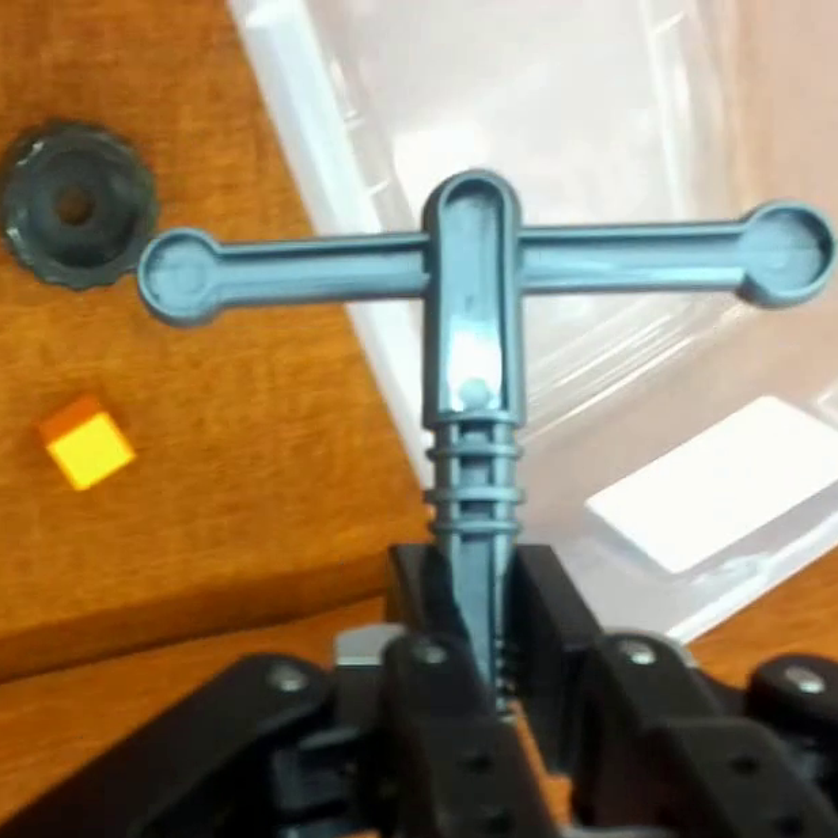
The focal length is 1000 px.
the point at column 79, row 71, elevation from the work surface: 0.0 inches
